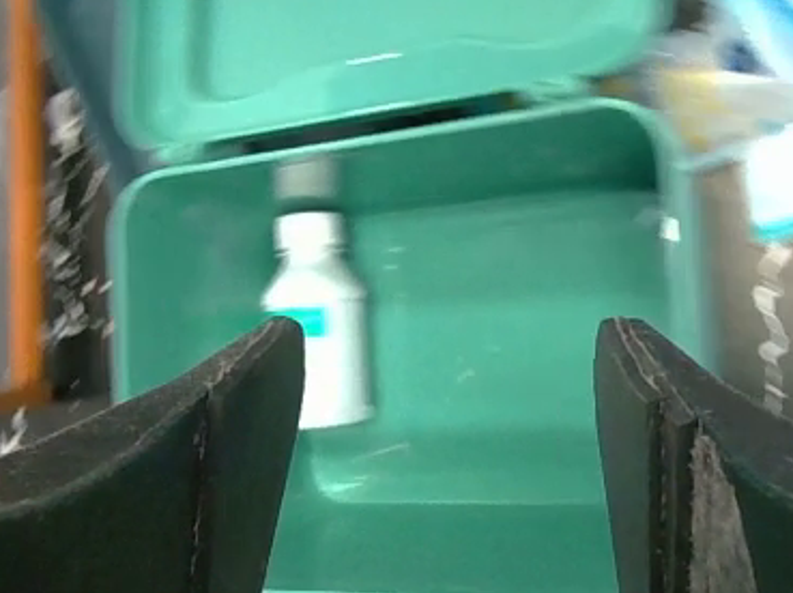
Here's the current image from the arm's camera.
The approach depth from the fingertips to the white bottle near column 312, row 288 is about 14.8 cm.
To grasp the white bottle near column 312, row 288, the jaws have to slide left.
